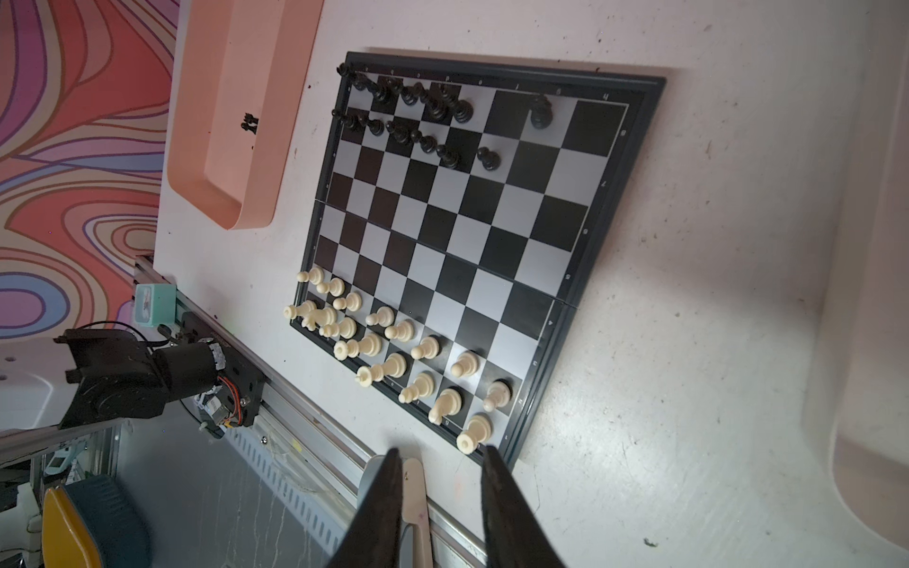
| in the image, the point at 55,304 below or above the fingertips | above |
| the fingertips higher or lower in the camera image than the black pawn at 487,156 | lower |
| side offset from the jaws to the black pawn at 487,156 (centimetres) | right 3.6 |
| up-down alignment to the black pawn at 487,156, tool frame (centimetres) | up 6.2 |
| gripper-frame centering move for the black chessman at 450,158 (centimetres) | right 1.1 and up 6.0 |
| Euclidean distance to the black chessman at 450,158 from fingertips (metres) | 0.187 |
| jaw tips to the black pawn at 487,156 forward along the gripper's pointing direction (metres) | 0.164 |
